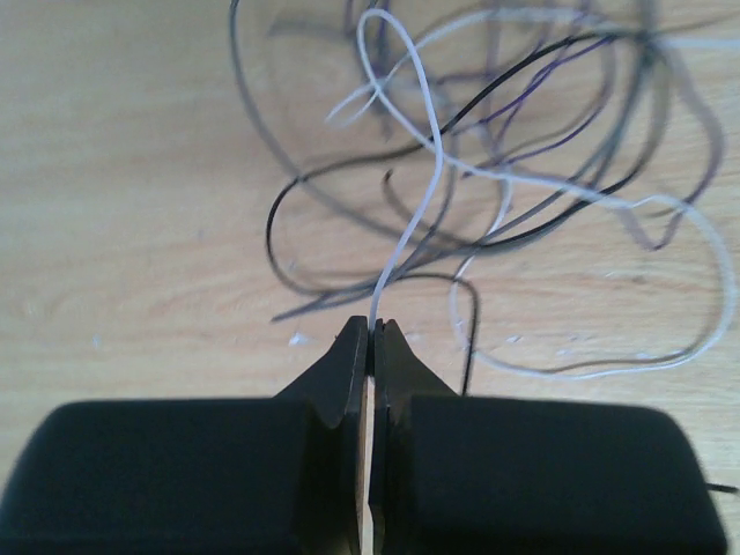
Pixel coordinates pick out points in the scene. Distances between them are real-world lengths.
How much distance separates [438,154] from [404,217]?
3.6 centimetres

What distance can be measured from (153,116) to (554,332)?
0.826ft

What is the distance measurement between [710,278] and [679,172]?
2.05 inches

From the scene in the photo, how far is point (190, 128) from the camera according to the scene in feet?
0.84

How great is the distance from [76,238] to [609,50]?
317 mm

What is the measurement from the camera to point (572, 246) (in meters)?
0.22

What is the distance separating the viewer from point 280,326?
26.5 cm

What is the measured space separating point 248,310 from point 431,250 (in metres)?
0.11

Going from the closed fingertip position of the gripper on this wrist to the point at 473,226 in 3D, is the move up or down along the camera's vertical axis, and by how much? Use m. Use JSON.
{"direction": "up", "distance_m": 0.045}

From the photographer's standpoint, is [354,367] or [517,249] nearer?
[354,367]

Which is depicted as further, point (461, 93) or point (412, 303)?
point (412, 303)

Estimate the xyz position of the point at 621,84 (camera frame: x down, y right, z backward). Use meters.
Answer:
(-0.088, 0.114, -0.204)

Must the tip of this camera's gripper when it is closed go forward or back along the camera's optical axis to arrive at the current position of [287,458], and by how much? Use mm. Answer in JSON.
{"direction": "back", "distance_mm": 117}

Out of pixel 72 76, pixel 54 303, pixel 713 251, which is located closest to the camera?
pixel 713 251

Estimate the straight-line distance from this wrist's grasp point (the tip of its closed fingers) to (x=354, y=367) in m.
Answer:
0.05

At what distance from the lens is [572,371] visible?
0.23 meters

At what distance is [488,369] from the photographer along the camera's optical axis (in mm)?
243

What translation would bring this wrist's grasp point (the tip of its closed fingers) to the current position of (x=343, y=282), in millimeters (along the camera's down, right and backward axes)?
(-16, -9, -102)

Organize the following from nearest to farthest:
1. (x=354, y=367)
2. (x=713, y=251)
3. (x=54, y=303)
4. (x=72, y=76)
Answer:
(x=354, y=367), (x=713, y=251), (x=72, y=76), (x=54, y=303)

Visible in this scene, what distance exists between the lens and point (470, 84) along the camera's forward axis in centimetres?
21.9

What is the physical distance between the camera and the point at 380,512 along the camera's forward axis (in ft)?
0.22

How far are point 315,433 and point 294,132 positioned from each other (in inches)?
8.84

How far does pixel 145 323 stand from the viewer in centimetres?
28.6

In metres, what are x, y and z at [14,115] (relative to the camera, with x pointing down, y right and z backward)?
(-0.102, -0.222, -0.278)

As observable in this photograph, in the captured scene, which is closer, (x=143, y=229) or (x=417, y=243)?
(x=417, y=243)

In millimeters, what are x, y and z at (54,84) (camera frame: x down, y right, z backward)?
(-116, -189, -268)

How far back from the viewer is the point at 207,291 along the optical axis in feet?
0.89
